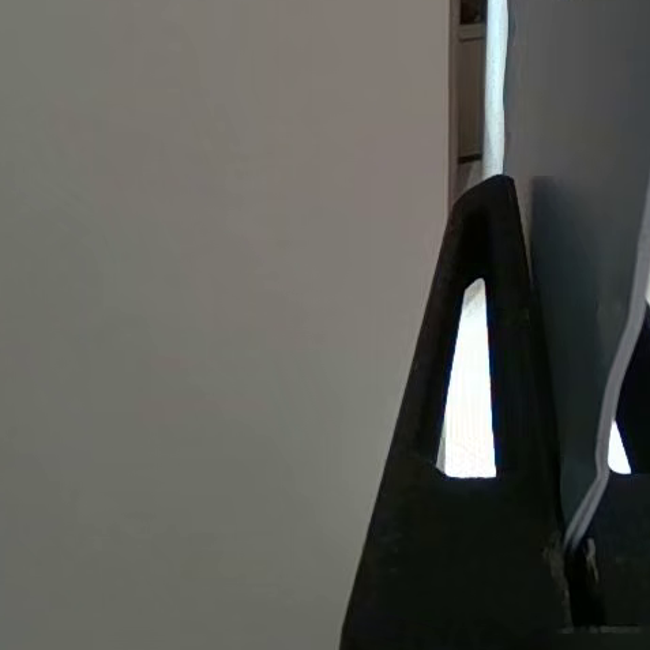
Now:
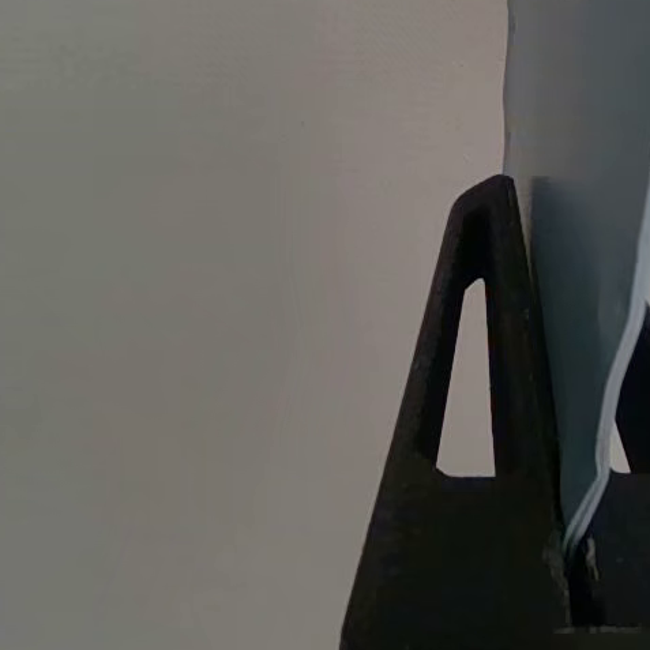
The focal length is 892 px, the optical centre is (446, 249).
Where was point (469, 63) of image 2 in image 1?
out of view
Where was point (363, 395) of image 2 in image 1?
[28, 23]
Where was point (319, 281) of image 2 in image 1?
out of view
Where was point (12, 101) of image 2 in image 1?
out of view
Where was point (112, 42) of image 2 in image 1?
out of view
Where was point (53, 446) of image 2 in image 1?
out of view
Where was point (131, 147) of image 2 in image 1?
out of view
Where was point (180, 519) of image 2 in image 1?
out of view
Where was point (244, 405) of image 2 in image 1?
out of view
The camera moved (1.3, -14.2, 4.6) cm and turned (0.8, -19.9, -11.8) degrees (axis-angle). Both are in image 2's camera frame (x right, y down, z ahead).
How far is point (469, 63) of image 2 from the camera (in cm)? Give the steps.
Match in image 1: out of view, so can't triangulate
Depth ≈ 24.5 cm
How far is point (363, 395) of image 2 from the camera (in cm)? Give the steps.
Match in image 1: (28, 23)
Lens distortion: small
Without the rotation = (28, 23) rotated by (-0.8, 19.9, 11.8) degrees = (411, 11)
Parallax in y = 11 − 395 = -384 px
Pixels from centre = 11 − 249 = -238 px
Depth = (focal length × move down − pixels from centre × move ahead) ÷ parallax = (892 × (-14.2) − (-238) × 4.6) ÷ (-384) = (-12666.4 − (-1094.8)) ÷ (-384) = -11571.6 ÷ (-384) = 30.1 cm
